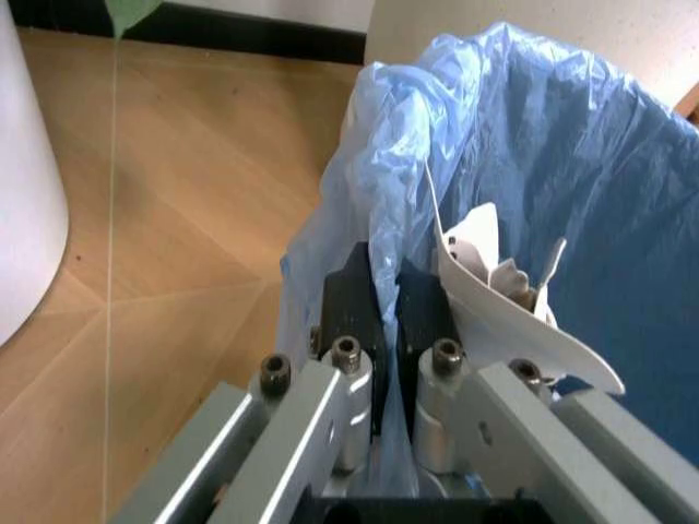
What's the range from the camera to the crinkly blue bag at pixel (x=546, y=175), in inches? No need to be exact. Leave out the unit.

8

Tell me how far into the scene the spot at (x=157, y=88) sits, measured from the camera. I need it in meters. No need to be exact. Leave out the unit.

0.65

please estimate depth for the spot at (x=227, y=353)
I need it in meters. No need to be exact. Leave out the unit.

0.47

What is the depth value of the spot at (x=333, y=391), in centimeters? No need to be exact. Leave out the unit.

8

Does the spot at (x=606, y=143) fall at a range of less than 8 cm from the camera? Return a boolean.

false

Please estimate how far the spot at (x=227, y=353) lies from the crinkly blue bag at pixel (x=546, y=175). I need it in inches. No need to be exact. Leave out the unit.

16

